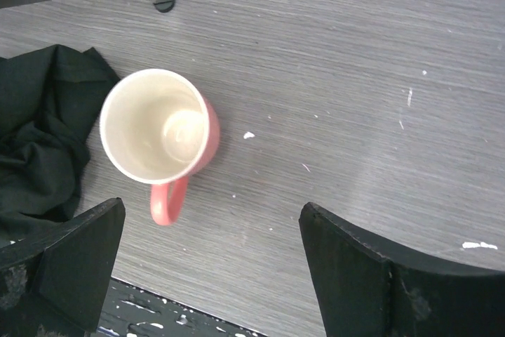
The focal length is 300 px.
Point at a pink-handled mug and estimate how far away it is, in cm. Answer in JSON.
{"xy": [159, 119], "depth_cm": 29.9}
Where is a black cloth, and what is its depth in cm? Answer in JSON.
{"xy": [12, 109], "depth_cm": 29.4}
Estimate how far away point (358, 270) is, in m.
0.090
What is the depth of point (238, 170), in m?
0.309
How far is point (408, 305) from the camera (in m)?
0.067
